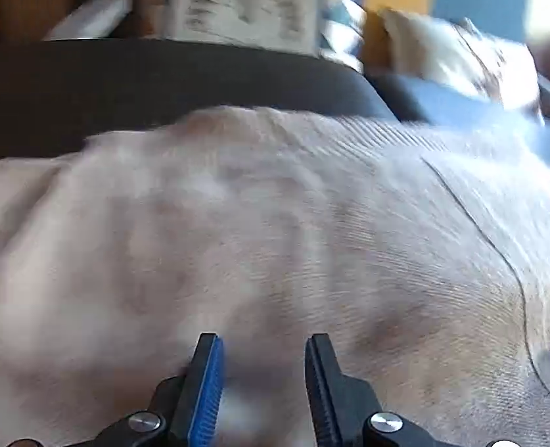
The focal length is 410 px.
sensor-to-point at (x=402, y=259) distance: 166 millimetres
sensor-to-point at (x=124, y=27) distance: 812 millimetres
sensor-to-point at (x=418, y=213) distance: 191 millimetres
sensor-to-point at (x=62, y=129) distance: 272 millimetres
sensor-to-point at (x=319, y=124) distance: 259 millimetres
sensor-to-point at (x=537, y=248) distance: 188 millimetres
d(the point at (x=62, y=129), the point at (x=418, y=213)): 256 millimetres
